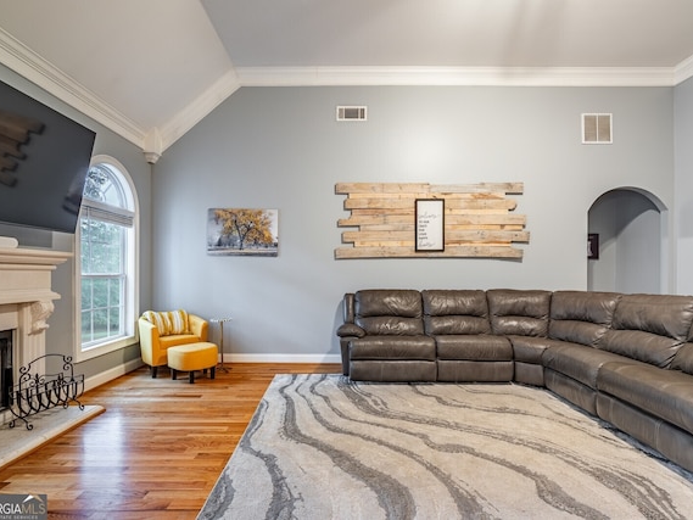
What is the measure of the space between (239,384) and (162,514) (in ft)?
6.72

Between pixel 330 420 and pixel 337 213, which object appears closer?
pixel 330 420

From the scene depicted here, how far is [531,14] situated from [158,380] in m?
5.47

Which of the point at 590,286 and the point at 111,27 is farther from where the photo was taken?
the point at 590,286

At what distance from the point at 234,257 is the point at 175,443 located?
2.58 meters

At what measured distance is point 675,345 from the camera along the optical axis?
2761 mm

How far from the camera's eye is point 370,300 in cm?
430

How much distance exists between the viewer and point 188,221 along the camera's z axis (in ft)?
15.8

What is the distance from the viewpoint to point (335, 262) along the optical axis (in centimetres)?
473

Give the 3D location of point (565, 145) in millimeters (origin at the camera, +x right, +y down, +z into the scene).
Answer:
(2883, -1502, 4635)

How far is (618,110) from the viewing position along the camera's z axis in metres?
4.59

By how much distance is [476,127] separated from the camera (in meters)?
4.69

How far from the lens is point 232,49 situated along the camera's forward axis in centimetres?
431

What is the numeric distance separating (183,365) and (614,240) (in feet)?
19.9

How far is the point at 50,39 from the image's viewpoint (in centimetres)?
298

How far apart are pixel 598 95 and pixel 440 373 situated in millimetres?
4150

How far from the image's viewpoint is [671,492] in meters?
1.88

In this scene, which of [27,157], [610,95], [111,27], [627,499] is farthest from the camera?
[610,95]

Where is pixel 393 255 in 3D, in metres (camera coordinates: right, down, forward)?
(0.62, -0.06, 4.64)

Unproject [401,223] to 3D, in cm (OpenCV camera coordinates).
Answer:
(72, -47, 466)

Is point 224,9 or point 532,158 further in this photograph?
point 532,158

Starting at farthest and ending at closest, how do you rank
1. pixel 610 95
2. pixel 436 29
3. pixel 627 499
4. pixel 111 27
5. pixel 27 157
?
pixel 610 95, pixel 436 29, pixel 111 27, pixel 27 157, pixel 627 499

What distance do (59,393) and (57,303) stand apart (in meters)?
0.80
